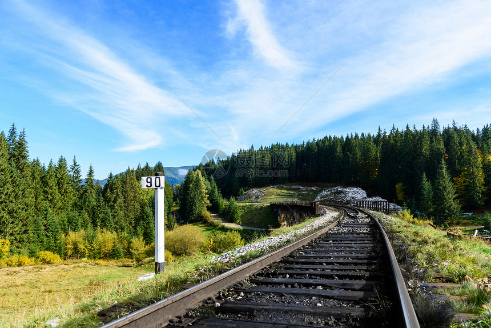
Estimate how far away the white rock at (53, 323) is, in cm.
296.9
